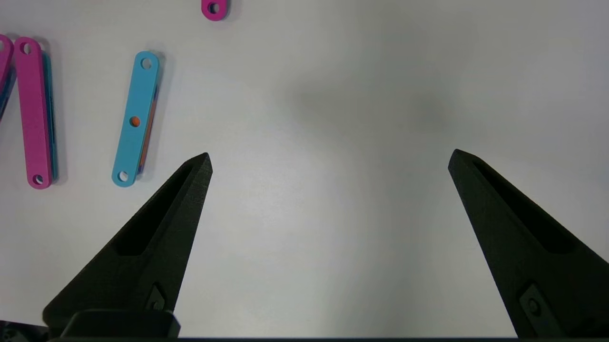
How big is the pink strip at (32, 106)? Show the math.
Physical size ≈ 12.9 cm
Opposite edges: (26, 37), (39, 188)
Size in pixels = √((39 - 26)² + (188 - 37)²) = 152 px
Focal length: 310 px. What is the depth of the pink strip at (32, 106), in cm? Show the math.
Depth = focal length × physical size / size in pixels = 310 × 12.9 / 152 = 26.3 cm
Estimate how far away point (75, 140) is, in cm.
28.2
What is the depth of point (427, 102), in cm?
27.4
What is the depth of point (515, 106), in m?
0.273
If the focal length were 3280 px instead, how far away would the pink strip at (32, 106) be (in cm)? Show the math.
Depth = focal length × physical size / size in pixels = 3280 × 12.9 / 152 = 278.4 cm
